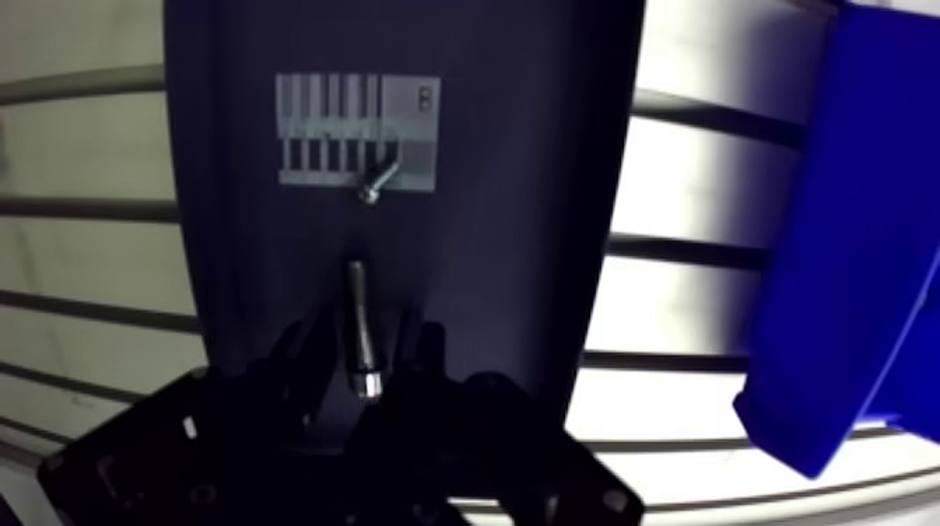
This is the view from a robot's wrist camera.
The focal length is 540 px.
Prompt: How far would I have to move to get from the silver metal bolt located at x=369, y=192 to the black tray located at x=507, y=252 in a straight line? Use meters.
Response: 0.049 m

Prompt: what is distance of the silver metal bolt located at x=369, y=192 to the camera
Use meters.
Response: 0.159 m

